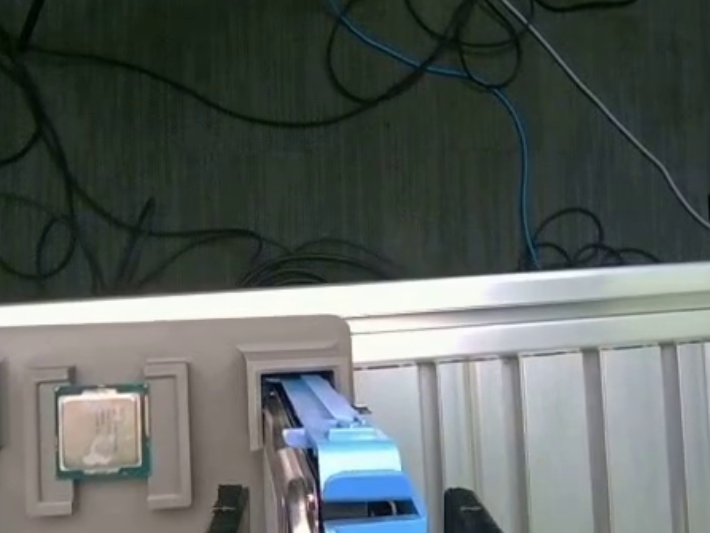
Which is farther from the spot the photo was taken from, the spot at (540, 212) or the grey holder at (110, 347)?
The spot at (540, 212).

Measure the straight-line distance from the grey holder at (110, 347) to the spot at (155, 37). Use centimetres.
93.6 cm.

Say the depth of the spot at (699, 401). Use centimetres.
30.9 cm.

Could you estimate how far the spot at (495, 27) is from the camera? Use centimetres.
116.2 cm.

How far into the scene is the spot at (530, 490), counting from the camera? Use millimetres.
293 mm.

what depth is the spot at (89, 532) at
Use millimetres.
251 mm.

